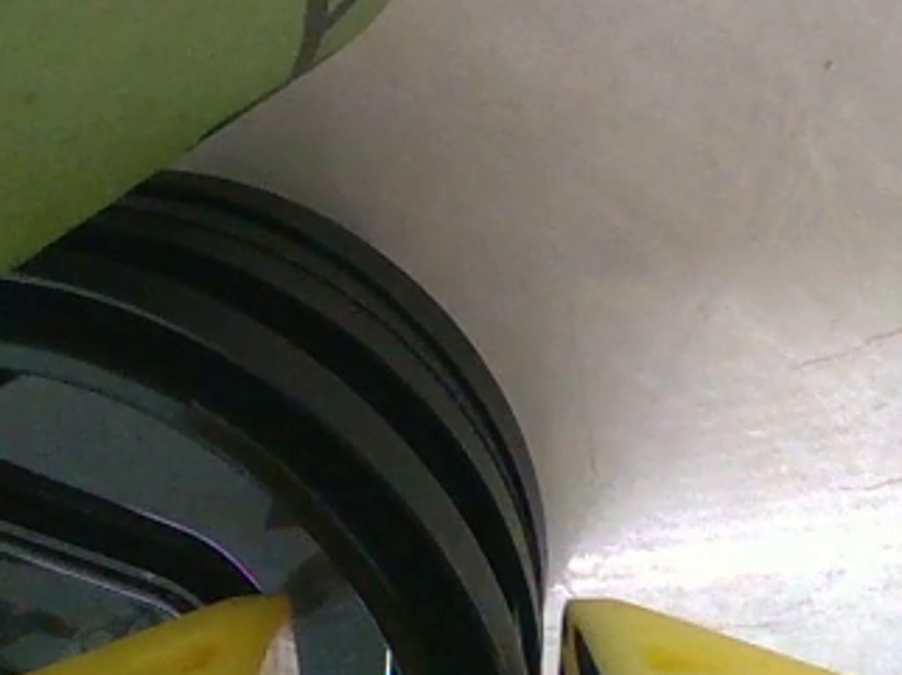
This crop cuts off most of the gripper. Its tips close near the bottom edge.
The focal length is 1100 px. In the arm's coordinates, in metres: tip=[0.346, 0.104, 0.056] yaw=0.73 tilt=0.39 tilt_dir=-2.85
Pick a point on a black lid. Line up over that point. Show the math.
Black lid: at (208, 401)
Going straight down, the gripper lands at: (427, 654)
Offset right in the image: about -0.016 m
Offset up in the image: about 0.024 m
Image right, in the arm's axes = (cos(yaw), sin(yaw)) = (cos(0.73), sin(0.73)) = (0.745, 0.667)
Image up, in the arm's axes = (-sin(yaw), cos(yaw)) = (-0.667, 0.745)
Move = offset right * image right + offset up * image up = -0.016 * (0.745, 0.667) + 0.024 * (-0.667, 0.745) = (-0.028, 0.007) m
New position = tip + move = (0.346, 0.104) + (-0.028, 0.007) = (0.318, 0.111) m
Length of the move = sqrt((-0.028)^2 + 0.007^2) = 0.029 m
Lined up already (within 0.02 m)? 0.029 >= 0.02, so no
